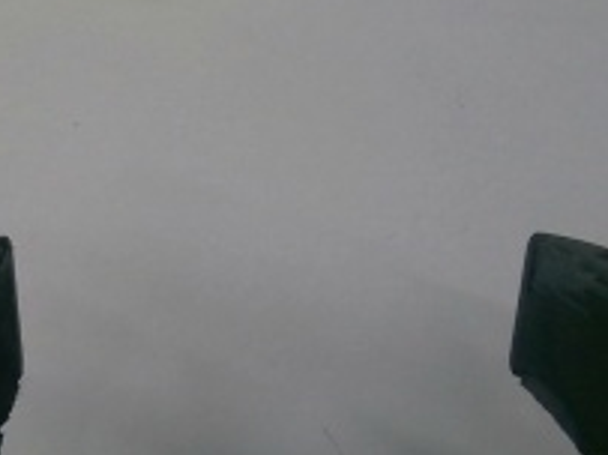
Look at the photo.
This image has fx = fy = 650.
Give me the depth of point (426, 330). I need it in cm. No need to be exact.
14cm
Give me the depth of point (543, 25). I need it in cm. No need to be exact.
20cm
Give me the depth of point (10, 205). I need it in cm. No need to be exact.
15cm
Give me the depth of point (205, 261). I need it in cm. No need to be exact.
14cm
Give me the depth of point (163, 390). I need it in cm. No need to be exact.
13cm
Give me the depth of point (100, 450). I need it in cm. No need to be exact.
12cm
